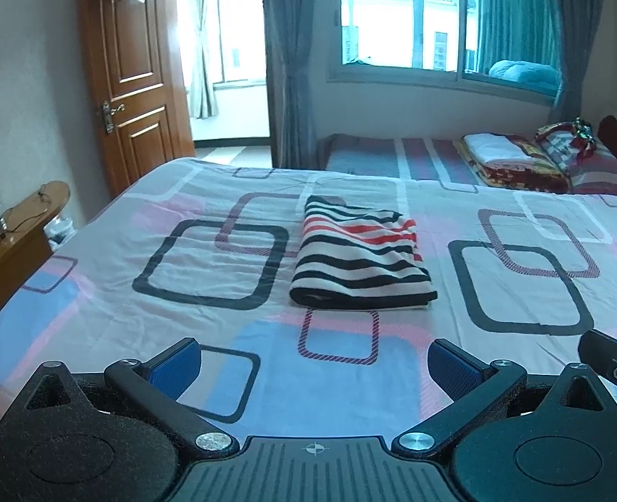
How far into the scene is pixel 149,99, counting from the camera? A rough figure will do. 2.0m.
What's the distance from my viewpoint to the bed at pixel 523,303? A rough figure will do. 0.5m.
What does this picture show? A black gripper with blue pads faces a folded striped cloth item lying on a patterned bedspread, with a wooden door, curtains and a window in the background.
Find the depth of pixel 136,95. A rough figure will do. 1.8m.
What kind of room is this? A bedroom
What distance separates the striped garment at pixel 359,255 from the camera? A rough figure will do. 0.5m.
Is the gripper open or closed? Open
